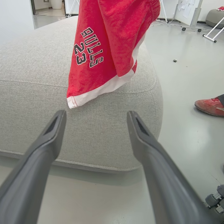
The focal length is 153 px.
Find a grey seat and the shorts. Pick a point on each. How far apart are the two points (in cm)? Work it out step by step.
Grey seat: pixel (17, 93), depth ≈ 32.7 cm
Shorts: pixel (104, 47), depth ≈ 24.0 cm
Offset across the image ≈ 19.1 cm
Depth offset = 32.7 − 24.0 = 8.7 cm
Total distance = √(offset across the image² + depth offset²) = √(19.1² + 8.7²) = 21.0 cm
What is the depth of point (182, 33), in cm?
236.0
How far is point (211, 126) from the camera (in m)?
0.701
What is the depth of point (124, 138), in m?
0.330
